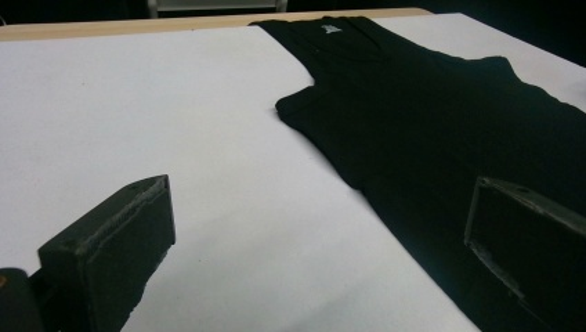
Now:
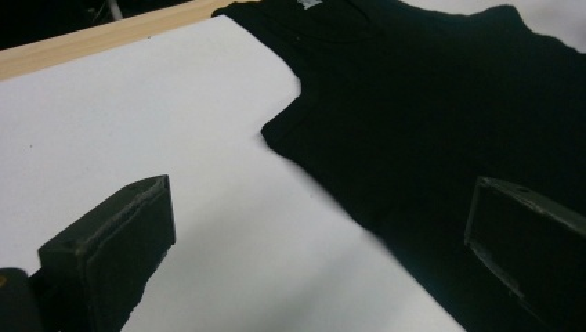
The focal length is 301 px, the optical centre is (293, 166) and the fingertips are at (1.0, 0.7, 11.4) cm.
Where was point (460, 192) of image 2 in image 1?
[439, 177]
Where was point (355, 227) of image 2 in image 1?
[344, 185]
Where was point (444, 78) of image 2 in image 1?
[438, 98]
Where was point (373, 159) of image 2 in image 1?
[367, 141]
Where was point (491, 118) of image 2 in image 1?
[474, 132]
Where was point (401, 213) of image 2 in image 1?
[385, 181]
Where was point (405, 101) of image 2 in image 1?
[401, 107]
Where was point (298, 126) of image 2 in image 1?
[307, 106]
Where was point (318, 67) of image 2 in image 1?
[331, 71]
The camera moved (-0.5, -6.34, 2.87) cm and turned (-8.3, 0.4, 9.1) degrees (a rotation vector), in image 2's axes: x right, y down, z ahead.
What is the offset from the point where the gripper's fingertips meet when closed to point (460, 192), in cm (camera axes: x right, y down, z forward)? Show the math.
Match in image 1: (439, 177)
Lens distortion: small
Corrected for the turn = (439, 177) rotated by (8.3, -0.4, -9.1) degrees = (434, 110)
Disparity in y = 110 - 192 = -82 px
Pixels from centre = 110 - 166 = -56 px
Depth = (focal length * move down - pixels from centre * move ahead) / disparity = (301 * (-6.34) - (-56) * 2.87) / (-82) = (-1908.34 - (-160.72)) / (-82) = -1747.62 / (-82) = 21.3 cm
Right of the camera ~ 12.0 cm
Down from the camera ~ 1.9 cm
Offset = (right, down, depth) - fingertips = (12.0, 1.9, 21.3) - (1.0, 0.7, 11.4) = (11.0, 1.2, 9.9) cm
Between the fingers? no
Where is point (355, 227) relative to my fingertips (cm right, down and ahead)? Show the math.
Match in image 1: (344, 185)
Lens distortion: small
Corrected for the turn = (344, 185) rotated by (8.3, -0.4, -9.1) degrees = (341, 133)
Disparity in y = 133 - 227 = -94 px
Pixels from centre = 133 - 166 = -33 px
Depth = (focal length * move down - pixels from centre * move ahead) / disparity = (301 * (-6.34) - (-33) * 2.87) / (-94) = (-1908.34 - (-94.71)) / (-94) = -1813.63 / (-94) = 19.3 cm
Right of the camera = (x - centre x) * depth / focal length = (355 - 293) * 19.3 / 301 = 4.0 cm
Down from the camera = (y - centre y) * depth / focal length = (227 - 166) * 19.3 / 301 = 3.9 cm
Offset = (right, down, depth) - fingertips = (4.0, 3.9, 19.3) - (1.0, 0.7, 11.4) = (3.0, 3.2, 7.9) cm
Between the fingers? no
